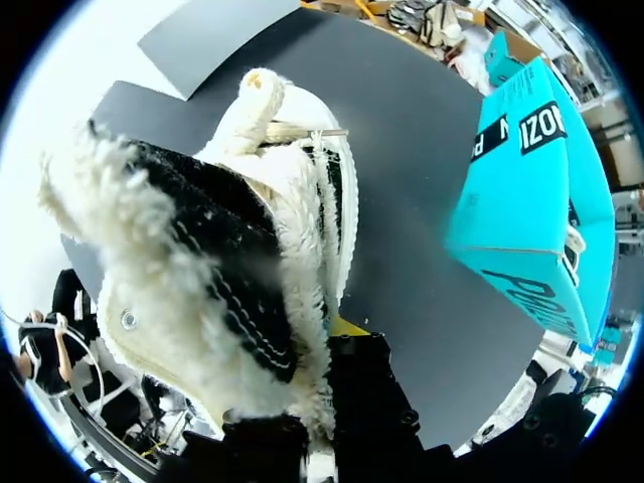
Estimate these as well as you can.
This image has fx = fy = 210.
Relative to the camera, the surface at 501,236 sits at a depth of 131 mm.
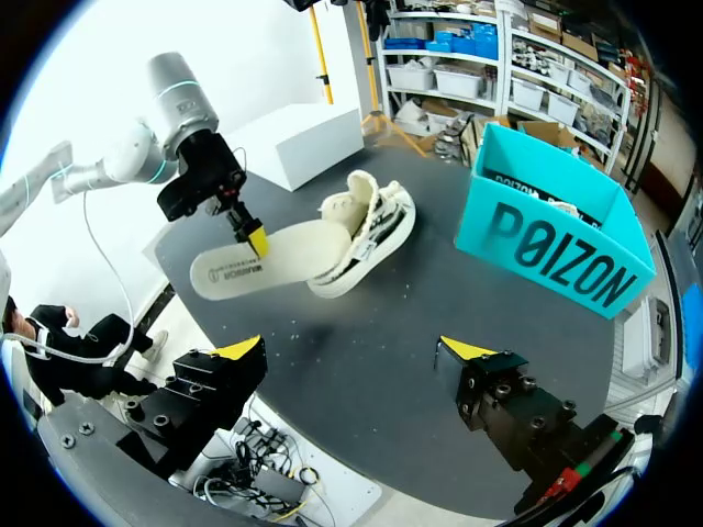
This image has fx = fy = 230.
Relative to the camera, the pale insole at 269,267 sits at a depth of 294 mm.
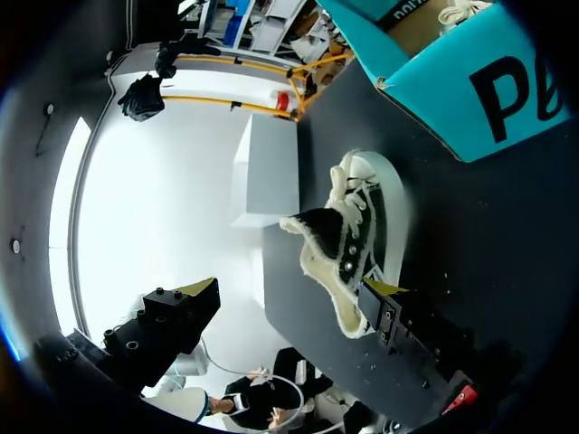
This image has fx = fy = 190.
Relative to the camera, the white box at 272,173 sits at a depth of 486 mm.
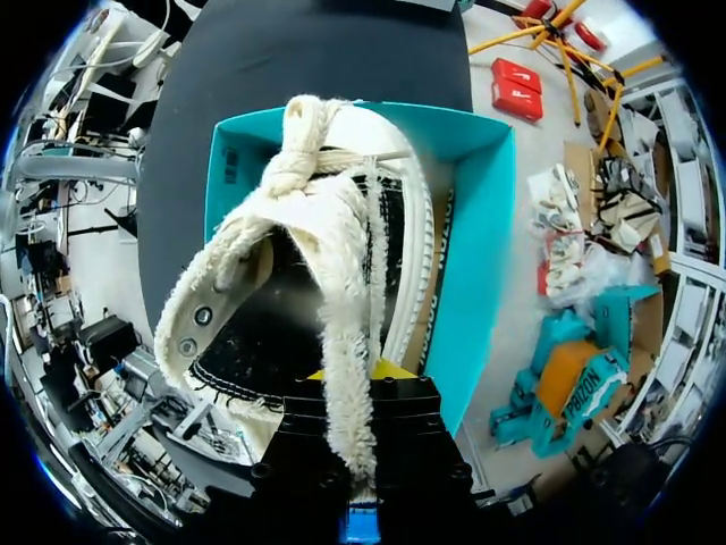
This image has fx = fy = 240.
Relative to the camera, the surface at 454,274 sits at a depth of 286 mm.
